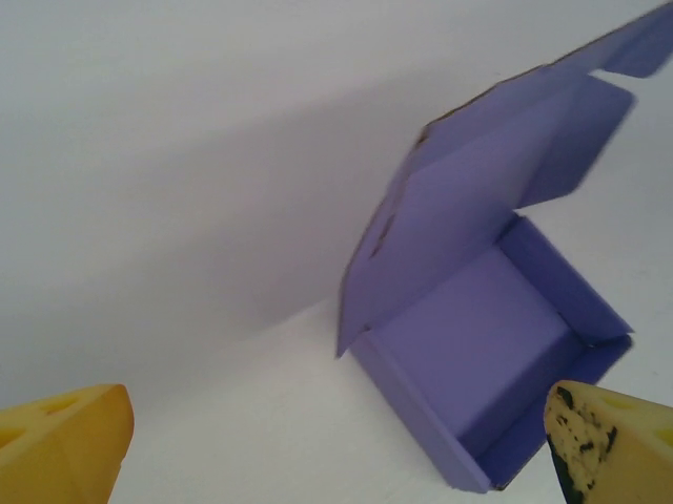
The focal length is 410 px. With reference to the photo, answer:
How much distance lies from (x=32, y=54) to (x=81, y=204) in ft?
0.481

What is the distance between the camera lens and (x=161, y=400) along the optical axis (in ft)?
0.754

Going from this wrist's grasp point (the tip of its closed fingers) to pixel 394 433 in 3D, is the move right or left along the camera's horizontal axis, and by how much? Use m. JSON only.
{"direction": "right", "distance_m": 0.035}

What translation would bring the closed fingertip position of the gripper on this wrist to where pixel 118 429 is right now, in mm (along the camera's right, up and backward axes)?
(-49, -5, 3)

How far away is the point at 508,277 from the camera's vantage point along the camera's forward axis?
0.309 m

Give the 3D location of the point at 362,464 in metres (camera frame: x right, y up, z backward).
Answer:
(0.017, -0.122, -0.235)

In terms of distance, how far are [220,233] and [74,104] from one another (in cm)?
15.3

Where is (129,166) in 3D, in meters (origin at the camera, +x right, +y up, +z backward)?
(-0.144, 0.061, -0.291)

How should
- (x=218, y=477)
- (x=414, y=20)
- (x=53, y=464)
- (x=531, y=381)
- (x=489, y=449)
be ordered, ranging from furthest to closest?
(x=414, y=20)
(x=531, y=381)
(x=489, y=449)
(x=218, y=477)
(x=53, y=464)

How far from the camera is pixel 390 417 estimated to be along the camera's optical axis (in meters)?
0.250

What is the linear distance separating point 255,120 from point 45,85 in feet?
0.514

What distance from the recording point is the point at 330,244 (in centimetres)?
29.4

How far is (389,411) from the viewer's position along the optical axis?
251 mm

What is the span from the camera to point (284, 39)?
14.87 inches

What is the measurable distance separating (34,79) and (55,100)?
0.026 m

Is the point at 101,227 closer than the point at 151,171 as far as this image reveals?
Yes

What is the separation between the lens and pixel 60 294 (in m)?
0.244

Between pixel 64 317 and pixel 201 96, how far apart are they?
19.5 cm

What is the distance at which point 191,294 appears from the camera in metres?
0.259

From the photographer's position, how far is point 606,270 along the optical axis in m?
0.330

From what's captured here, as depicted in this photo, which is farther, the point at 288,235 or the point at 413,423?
the point at 288,235

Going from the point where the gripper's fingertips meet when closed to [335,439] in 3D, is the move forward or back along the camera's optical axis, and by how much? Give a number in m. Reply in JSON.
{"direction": "forward", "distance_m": 0.145}

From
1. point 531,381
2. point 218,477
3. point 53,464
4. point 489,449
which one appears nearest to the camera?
point 53,464

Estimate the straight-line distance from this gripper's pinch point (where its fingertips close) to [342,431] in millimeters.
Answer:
164

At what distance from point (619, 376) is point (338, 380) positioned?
205 mm

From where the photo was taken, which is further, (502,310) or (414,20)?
(414,20)

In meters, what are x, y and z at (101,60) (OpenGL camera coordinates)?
(-0.186, 0.154, -0.328)
